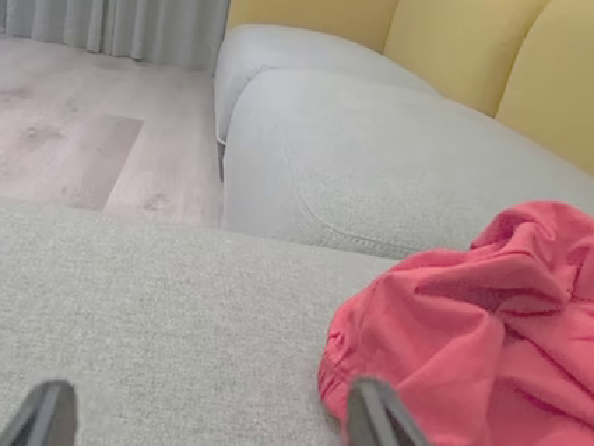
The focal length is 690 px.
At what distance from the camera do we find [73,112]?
233.6cm

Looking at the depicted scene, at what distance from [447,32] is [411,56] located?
289mm

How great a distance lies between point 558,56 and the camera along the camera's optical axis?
5.144ft

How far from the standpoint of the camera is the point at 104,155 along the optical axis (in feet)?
6.379

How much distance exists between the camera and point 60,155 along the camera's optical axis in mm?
1856

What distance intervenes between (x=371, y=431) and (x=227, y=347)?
0.756ft

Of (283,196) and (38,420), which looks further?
(283,196)

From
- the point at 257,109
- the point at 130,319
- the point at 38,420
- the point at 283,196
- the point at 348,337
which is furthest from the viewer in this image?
the point at 257,109

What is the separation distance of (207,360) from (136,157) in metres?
1.778

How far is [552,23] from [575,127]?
32.5 centimetres

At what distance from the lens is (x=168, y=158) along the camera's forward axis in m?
2.055

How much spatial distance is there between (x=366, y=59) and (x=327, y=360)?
1966mm

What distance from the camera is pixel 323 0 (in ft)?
9.537

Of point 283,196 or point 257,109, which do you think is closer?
point 283,196

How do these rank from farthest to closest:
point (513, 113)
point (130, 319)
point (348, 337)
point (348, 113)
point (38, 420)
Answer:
point (513, 113) > point (348, 113) > point (130, 319) > point (348, 337) > point (38, 420)

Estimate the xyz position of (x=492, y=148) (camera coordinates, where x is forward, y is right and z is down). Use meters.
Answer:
(1.115, 0.293, -0.107)

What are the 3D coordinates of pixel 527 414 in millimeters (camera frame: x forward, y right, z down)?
(257, 85, 71)

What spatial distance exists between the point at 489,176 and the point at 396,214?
0.726 ft

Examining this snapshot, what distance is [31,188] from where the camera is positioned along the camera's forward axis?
1.574m

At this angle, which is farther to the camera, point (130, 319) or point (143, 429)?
point (130, 319)

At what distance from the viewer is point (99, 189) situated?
1.682m

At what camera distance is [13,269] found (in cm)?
35.0

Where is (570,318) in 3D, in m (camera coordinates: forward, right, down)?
(0.284, 0.108, 0.039)
